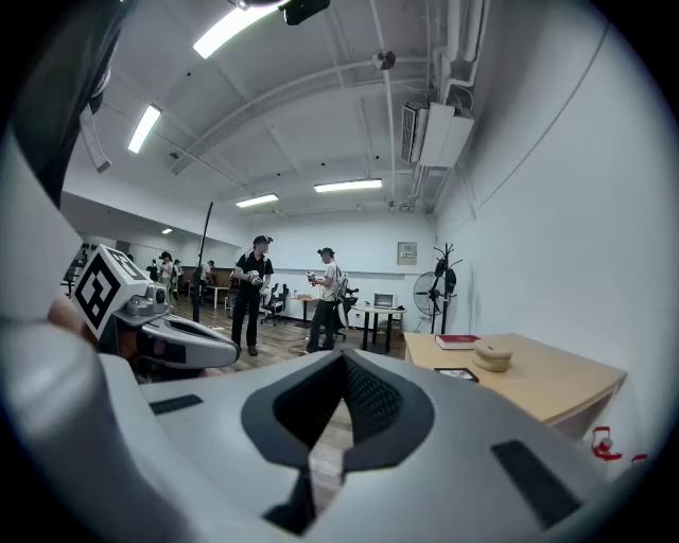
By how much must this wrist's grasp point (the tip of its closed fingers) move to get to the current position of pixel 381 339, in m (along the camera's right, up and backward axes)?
(0.774, -1.324, -2.935)

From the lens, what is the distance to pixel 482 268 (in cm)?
154.6

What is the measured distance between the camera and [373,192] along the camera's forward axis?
3295mm

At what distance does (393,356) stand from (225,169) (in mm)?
4983

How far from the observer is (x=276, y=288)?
13.980 ft

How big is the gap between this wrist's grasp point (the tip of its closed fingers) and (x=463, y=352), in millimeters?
980

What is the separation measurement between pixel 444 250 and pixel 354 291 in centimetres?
198.0

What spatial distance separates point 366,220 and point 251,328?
3383mm

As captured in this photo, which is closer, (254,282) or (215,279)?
(254,282)

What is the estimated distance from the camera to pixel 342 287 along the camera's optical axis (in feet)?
7.786

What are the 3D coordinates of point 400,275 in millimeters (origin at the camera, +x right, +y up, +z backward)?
(1338, -82, -3629)

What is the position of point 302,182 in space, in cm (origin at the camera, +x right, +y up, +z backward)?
(-86.6, 190.5, -312.1)

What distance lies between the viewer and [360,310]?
8.232 feet

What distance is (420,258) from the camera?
351.7 cm

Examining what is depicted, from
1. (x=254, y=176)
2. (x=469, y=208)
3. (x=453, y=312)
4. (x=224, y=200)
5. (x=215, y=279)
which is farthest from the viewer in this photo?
(x=215, y=279)

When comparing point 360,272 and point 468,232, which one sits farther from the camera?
point 360,272

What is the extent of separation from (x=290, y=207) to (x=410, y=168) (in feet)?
10.272

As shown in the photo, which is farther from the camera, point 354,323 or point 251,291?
point 354,323

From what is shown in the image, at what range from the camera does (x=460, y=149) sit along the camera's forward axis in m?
1.418

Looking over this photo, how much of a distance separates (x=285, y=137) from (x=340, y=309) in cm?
293.2

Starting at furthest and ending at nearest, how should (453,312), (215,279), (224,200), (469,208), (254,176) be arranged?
(215,279)
(224,200)
(254,176)
(453,312)
(469,208)

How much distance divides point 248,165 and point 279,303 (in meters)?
3.222

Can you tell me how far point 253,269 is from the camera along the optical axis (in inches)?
81.75

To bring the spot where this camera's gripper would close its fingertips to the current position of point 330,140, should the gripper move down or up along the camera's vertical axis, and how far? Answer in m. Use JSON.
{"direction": "up", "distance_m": 2.203}

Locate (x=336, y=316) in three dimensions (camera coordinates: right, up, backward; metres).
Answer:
(-0.106, -0.736, -2.563)

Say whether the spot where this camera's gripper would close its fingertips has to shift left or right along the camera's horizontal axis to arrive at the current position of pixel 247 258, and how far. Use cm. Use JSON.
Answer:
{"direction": "left", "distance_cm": 134.7}

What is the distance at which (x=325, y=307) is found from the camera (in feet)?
7.576
